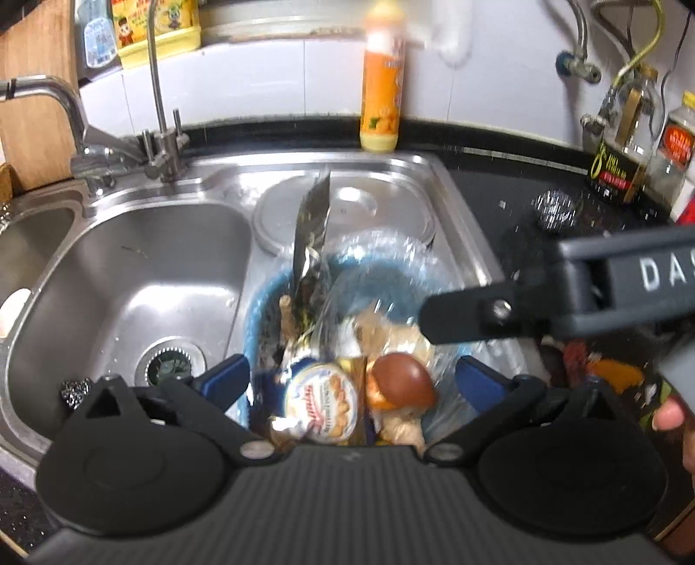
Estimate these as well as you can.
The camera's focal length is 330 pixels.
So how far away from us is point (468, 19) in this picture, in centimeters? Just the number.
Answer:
33.7
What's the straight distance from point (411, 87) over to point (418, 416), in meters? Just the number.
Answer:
0.445
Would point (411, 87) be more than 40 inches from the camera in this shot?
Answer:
nope
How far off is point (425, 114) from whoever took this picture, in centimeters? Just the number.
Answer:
45.8
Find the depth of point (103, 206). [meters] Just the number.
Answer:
0.364
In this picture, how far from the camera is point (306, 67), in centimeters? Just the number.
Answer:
39.7
